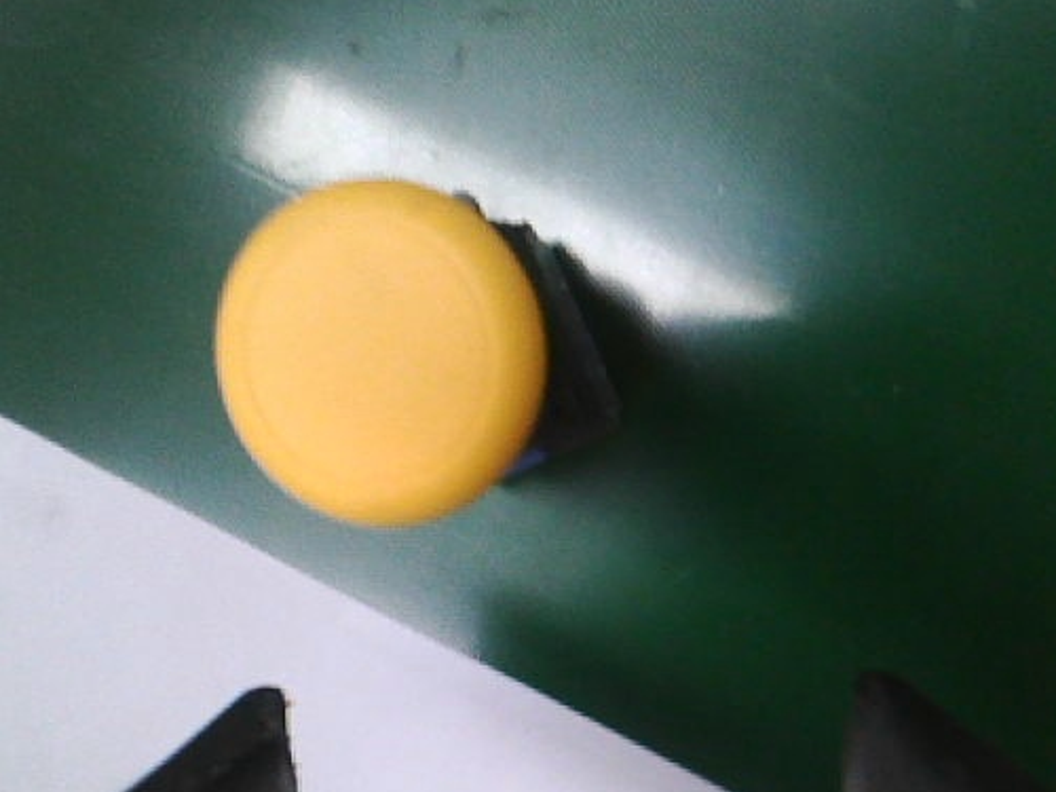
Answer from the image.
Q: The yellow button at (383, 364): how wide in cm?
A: around 3.9 centimetres
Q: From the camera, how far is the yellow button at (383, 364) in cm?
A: around 11.8 centimetres
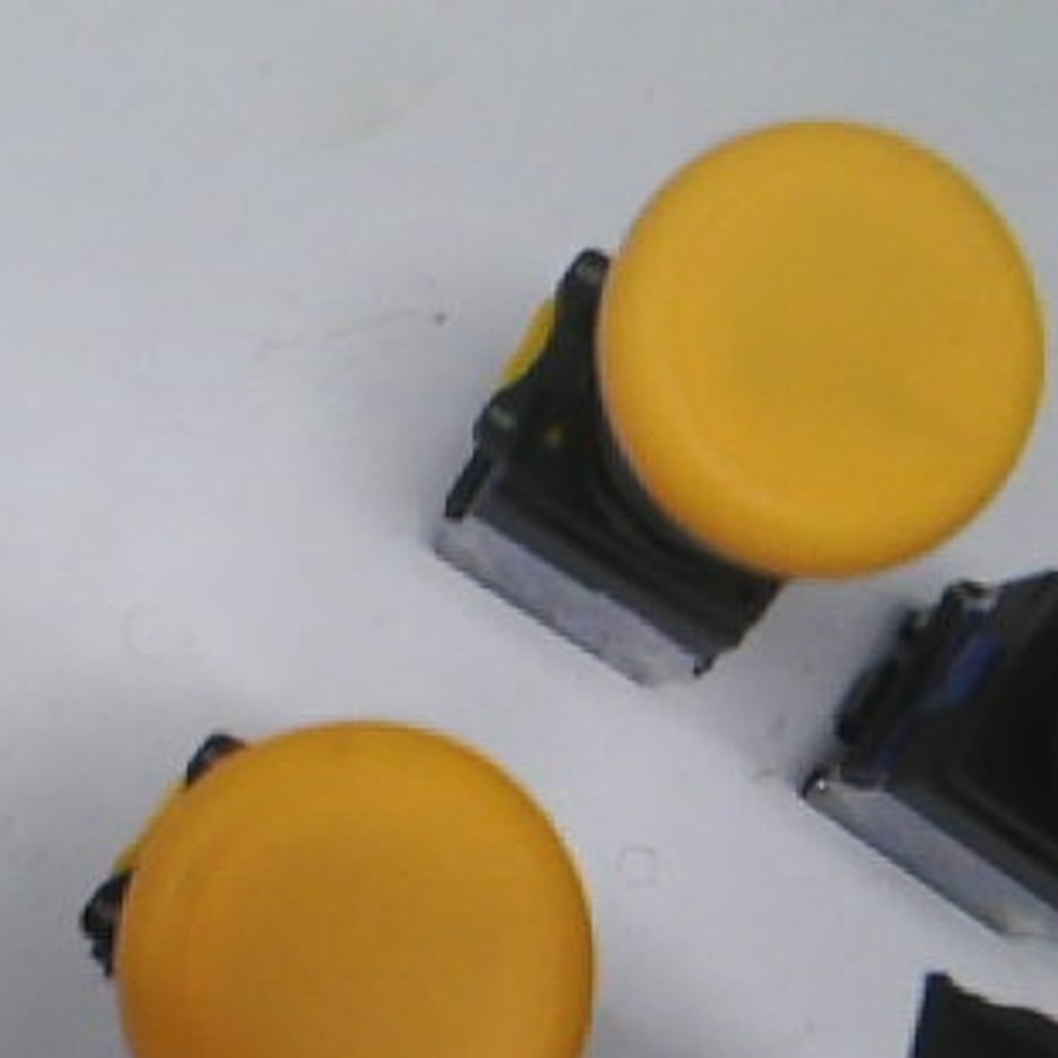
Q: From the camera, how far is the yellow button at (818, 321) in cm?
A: around 14.0 centimetres
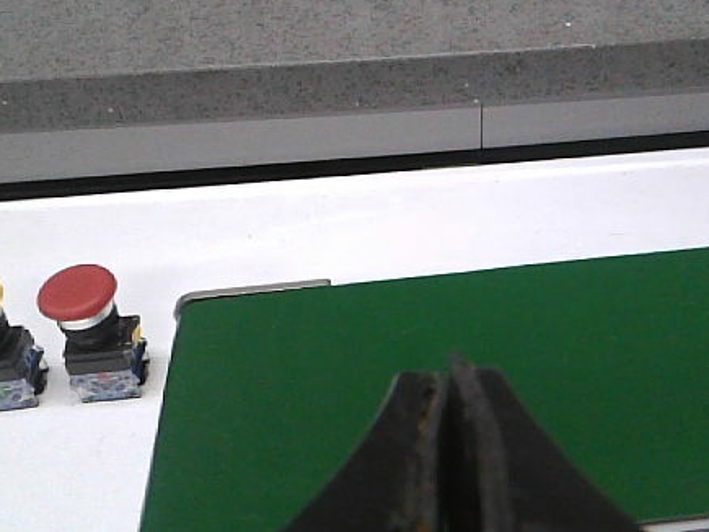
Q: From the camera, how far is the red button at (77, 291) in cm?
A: around 41.2 centimetres
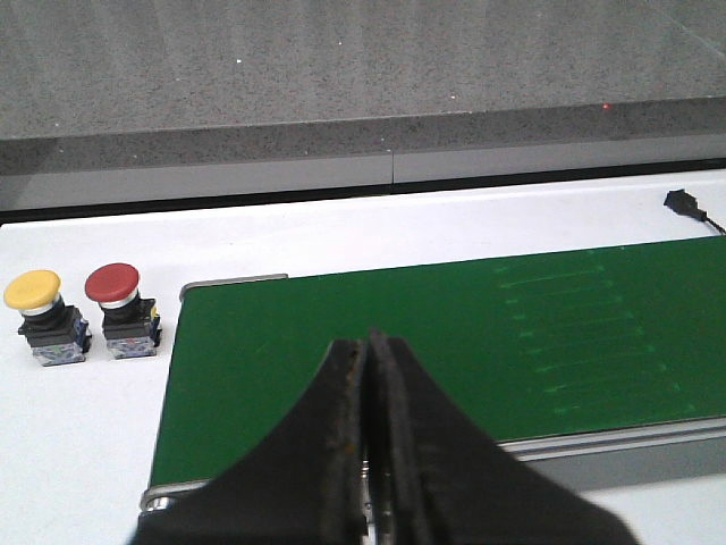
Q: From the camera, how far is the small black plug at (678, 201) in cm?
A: around 56.5 centimetres
